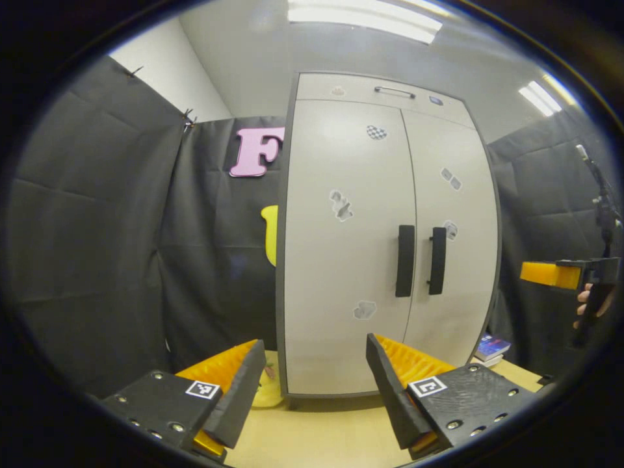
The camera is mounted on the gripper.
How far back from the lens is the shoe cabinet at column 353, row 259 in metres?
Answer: 0.395
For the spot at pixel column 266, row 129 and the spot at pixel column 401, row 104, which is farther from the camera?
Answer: spot at pixel column 266, row 129
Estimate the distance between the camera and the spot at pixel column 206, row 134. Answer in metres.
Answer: 0.992
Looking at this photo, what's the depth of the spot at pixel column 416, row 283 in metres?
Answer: 0.392
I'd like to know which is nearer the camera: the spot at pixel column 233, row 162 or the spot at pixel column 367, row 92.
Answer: spot at pixel column 367, row 92
